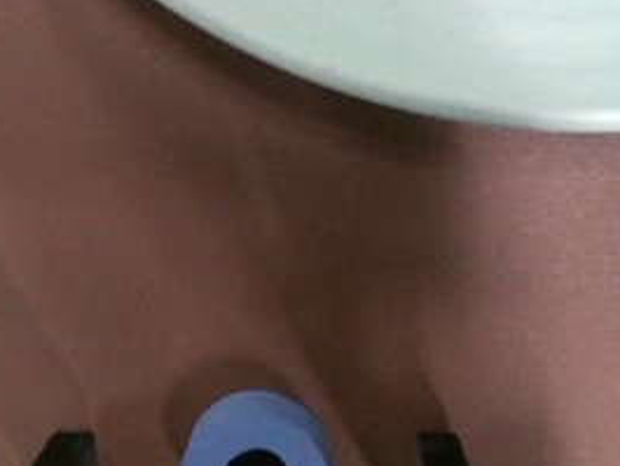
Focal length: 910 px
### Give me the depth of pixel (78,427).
159 millimeters.

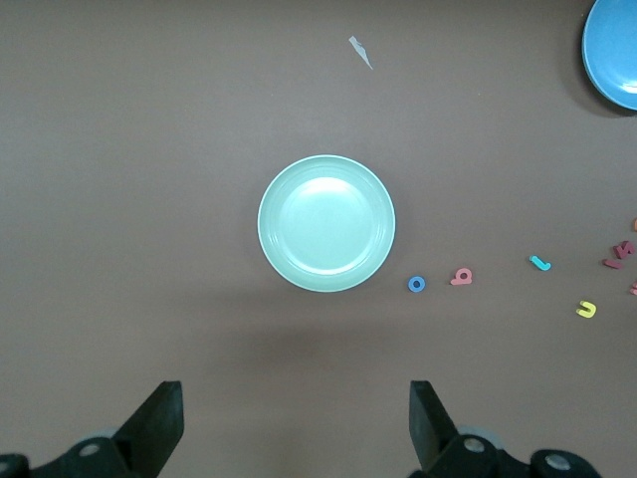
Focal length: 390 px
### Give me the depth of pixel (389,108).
562 millimeters.

